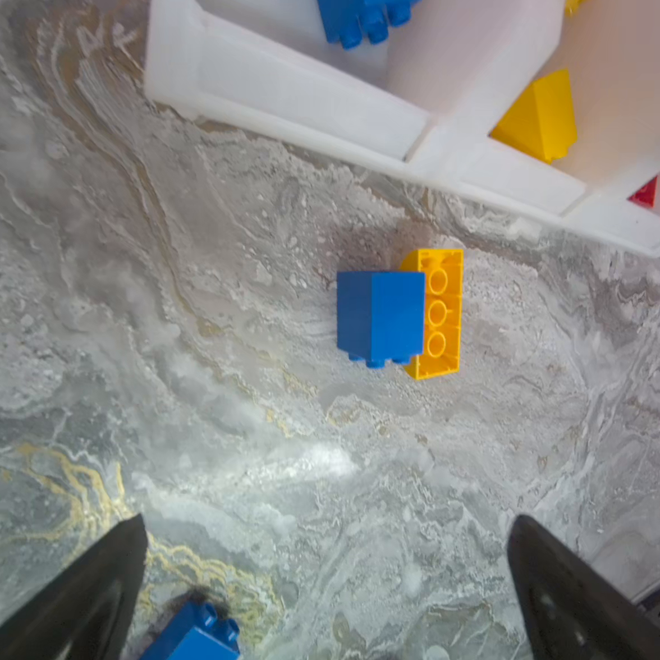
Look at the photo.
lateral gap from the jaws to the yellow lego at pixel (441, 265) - 6 cm right
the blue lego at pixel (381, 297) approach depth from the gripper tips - 10 cm
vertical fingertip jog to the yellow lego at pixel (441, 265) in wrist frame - 2 cm up
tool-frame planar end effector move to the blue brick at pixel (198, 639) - 6 cm left, 11 cm down
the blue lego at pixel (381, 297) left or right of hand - right
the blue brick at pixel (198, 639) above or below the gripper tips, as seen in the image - below
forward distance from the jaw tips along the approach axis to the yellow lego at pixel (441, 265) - 14 cm
